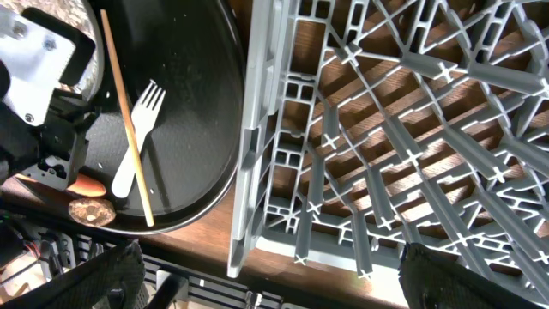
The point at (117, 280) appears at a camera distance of 3.1 inches.
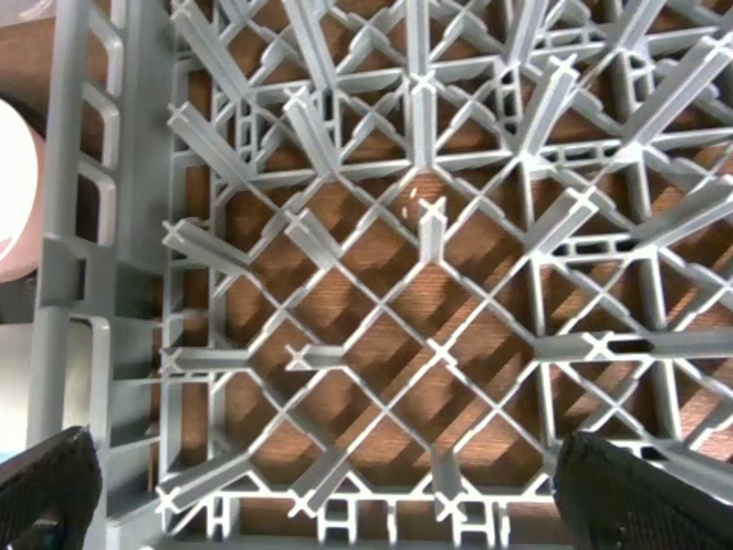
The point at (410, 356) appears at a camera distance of 10.7 inches.
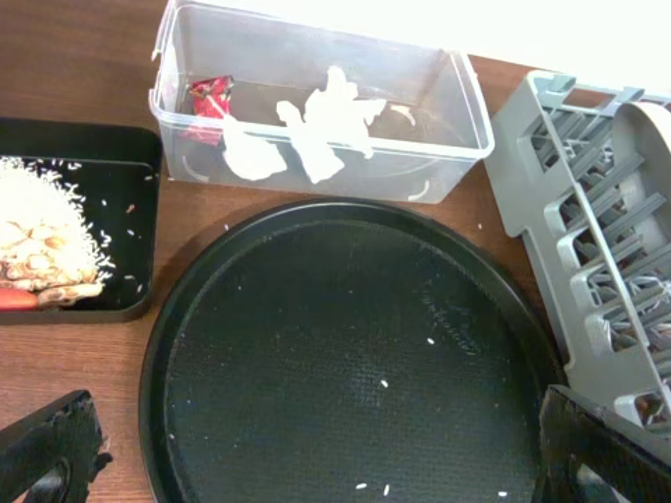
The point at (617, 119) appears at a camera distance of 18.6 inches.
